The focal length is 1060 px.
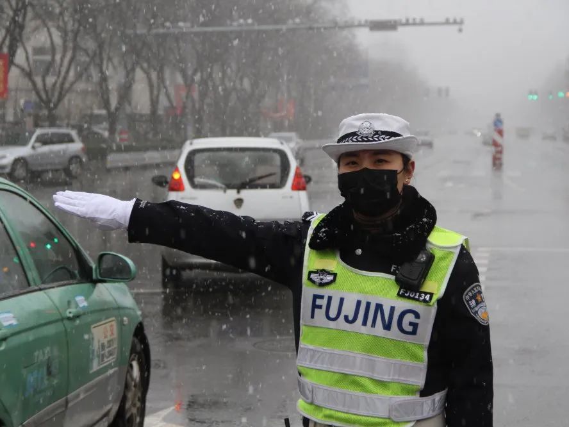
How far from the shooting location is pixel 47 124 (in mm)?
46394

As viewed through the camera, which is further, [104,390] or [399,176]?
[104,390]

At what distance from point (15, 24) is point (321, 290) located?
1485 inches

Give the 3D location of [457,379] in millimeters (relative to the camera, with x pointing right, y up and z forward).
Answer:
(454, -435, 2793)

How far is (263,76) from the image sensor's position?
72508mm

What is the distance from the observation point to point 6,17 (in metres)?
42.3

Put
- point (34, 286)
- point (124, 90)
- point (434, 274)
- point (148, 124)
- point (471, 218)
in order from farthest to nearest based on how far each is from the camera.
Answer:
1. point (148, 124)
2. point (124, 90)
3. point (471, 218)
4. point (34, 286)
5. point (434, 274)

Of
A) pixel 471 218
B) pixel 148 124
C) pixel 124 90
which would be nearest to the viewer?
pixel 471 218

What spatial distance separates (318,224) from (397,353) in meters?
0.42

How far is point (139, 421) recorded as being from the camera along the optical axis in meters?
5.51

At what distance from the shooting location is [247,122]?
242ft

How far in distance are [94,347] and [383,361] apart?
2109 mm

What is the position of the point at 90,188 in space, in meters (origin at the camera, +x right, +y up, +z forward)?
(-5.62, 0.72, 30.86)

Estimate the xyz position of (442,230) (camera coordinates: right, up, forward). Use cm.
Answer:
(44, -5, 295)

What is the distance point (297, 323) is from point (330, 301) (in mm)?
192

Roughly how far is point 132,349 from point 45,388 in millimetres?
1541

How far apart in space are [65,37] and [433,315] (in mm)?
42366

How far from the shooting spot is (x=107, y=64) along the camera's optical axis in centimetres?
5110

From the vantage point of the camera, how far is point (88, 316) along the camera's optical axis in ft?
15.0

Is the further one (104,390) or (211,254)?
(104,390)

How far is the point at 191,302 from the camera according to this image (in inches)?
422

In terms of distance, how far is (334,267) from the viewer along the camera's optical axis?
2.86m
